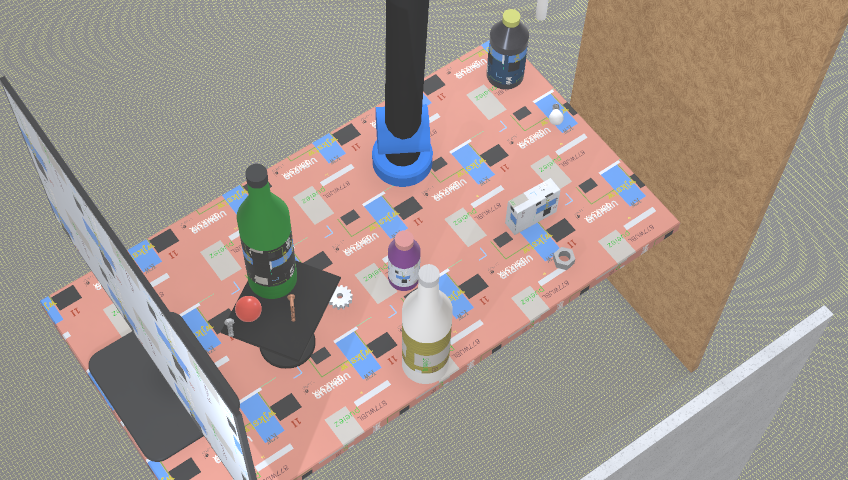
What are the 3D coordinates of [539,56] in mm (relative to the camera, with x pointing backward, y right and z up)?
(-3730, 300, 477)

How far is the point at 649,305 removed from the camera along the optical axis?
3.29 meters

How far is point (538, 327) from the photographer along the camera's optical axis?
10.954 ft

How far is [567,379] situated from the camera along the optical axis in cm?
327.4

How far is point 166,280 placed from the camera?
7.803 ft

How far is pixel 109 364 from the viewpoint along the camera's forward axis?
7.513 feet

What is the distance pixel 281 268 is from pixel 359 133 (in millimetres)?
469

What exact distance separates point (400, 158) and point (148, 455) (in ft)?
2.12

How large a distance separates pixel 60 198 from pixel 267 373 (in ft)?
1.44

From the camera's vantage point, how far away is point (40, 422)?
10.498 feet

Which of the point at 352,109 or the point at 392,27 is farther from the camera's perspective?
the point at 352,109

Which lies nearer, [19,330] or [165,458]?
[165,458]

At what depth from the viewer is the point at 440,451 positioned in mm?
3182

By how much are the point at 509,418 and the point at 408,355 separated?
1043mm

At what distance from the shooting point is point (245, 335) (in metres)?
2.17

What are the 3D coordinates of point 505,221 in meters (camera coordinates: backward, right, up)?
(-2.438, 0.139, 0.031)

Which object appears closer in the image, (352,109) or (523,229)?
(523,229)
